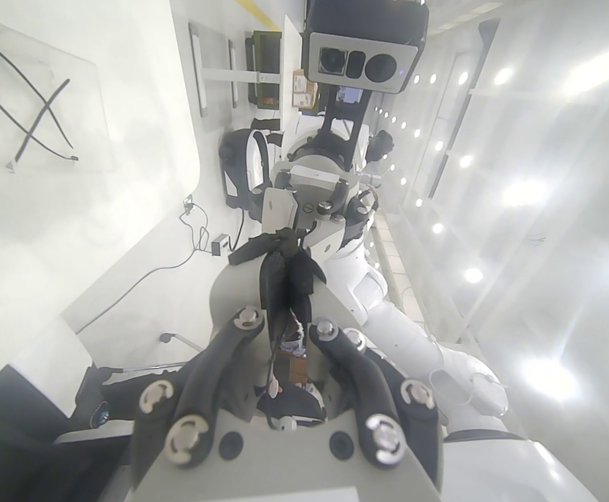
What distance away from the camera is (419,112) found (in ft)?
20.123

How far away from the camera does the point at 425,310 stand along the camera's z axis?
518.7 centimetres

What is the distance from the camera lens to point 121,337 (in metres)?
1.216

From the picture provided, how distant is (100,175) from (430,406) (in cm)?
37.0

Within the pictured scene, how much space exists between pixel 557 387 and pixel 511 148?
3436mm

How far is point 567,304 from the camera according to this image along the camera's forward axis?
3.329 metres

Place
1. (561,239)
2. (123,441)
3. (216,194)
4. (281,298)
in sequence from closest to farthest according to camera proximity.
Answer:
(281,298) → (123,441) → (216,194) → (561,239)

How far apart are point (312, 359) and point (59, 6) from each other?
1.223 feet

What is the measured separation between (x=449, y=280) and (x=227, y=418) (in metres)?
5.748

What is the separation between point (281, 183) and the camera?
18.4 cm

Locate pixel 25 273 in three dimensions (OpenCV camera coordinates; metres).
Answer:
(-0.249, 0.021, 0.215)

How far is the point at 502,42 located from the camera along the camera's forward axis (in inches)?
179.74

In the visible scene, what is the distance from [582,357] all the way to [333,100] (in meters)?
4.567

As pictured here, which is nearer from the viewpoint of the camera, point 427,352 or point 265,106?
point 427,352

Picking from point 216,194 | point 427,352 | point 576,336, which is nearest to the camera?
point 427,352

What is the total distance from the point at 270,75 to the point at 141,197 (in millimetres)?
1829

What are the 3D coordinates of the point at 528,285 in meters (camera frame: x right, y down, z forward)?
(3.152, 0.501, 3.766)

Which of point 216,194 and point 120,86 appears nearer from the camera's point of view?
point 120,86

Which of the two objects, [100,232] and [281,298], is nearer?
[281,298]

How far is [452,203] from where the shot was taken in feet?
16.887

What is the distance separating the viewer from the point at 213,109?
1988mm

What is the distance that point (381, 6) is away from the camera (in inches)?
5.84

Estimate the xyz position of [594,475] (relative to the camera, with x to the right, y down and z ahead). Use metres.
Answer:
(3.185, 2.482, 2.852)
